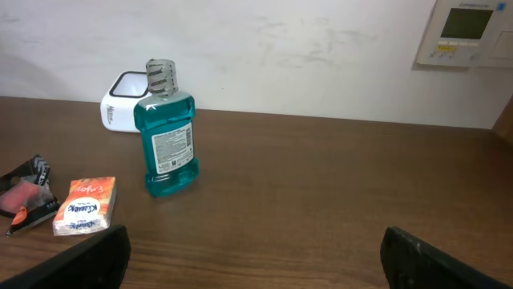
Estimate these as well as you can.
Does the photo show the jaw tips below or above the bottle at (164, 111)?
below
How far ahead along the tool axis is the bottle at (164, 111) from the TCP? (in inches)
8.7 in
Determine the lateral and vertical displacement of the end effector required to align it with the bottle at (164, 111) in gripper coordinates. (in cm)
left 10.6 cm and down 2.2 cm
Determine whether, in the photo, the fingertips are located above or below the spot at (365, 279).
above
